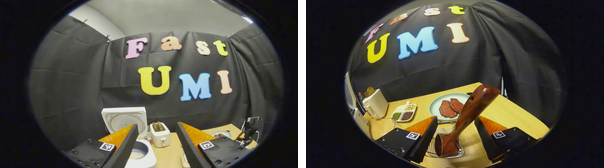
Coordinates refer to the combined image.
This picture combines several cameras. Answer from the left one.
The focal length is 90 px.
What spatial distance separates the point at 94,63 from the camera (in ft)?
2.998

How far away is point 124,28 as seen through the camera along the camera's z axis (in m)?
2.207

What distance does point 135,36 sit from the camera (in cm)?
108.6

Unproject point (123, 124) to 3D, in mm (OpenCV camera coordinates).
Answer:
(-159, 274, 451)

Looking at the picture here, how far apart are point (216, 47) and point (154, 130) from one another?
1342mm

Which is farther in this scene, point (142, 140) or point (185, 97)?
point (185, 97)

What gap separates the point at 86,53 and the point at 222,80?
1670mm

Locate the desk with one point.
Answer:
[169, 161]

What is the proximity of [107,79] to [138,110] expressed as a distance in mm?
765

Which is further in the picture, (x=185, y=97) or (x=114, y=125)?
(x=185, y=97)

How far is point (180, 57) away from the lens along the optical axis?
0.882 meters

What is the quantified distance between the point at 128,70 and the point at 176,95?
635 millimetres

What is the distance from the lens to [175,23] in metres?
1.756

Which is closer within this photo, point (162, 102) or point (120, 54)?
point (162, 102)

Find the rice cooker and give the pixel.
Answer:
[141,155]

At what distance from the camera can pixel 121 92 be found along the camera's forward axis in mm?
959

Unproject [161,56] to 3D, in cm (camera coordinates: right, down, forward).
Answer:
(13.6, -36.3, 93.4)

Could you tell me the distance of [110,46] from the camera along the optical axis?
1.118m

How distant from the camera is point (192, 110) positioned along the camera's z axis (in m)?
0.795
